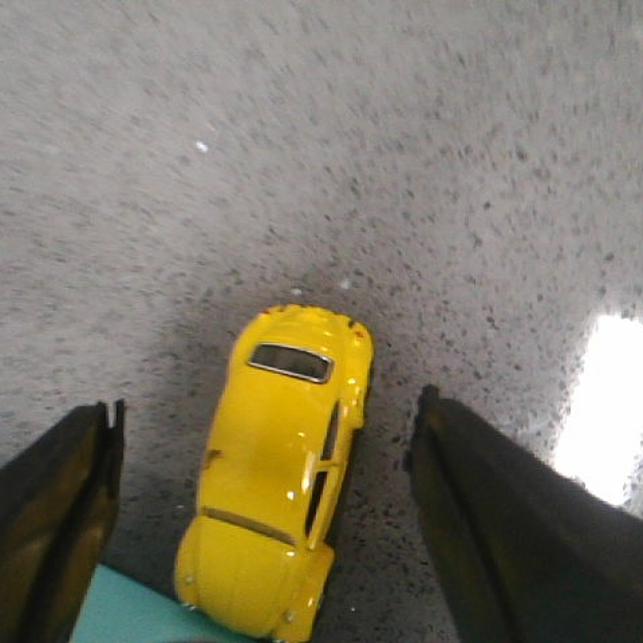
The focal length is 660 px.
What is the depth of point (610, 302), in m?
0.213
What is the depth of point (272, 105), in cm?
26.0
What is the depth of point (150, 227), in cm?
26.5
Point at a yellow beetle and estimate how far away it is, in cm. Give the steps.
Position in the image: (253, 561)
Endpoints: (205, 450), (341, 486)
Size in pixels = √((341 − 205)² + (486 − 450)²) = 141 px
Real size ≈ 4.1 cm
Depth = focal length × real size / size in pixels = 660 × 4.1 / 141 = 19.2 cm
